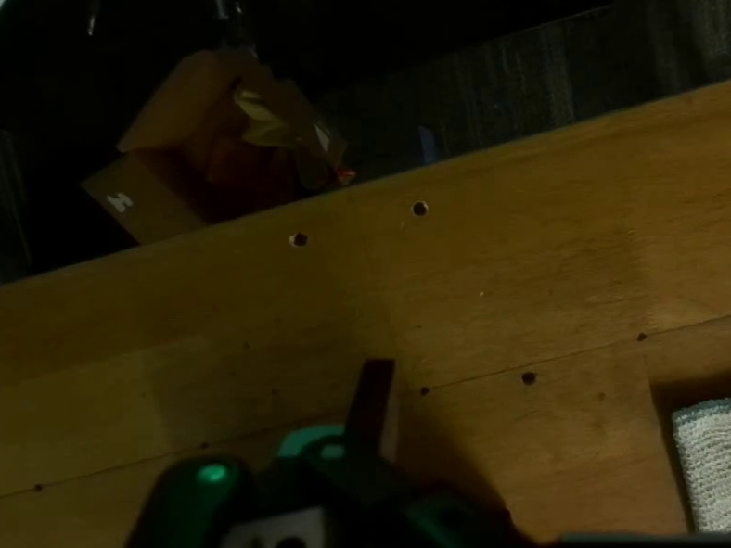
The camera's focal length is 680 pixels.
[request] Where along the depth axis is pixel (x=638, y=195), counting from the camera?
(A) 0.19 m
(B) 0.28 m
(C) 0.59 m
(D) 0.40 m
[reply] D
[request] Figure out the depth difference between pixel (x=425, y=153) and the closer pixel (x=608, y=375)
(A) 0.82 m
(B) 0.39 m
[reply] A
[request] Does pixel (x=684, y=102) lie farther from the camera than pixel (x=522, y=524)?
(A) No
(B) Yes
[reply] A
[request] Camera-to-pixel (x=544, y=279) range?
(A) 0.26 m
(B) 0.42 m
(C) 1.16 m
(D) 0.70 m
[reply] B
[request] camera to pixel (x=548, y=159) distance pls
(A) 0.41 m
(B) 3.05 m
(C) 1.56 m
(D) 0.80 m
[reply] A
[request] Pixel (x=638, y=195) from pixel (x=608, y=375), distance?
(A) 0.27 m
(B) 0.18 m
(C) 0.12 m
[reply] C
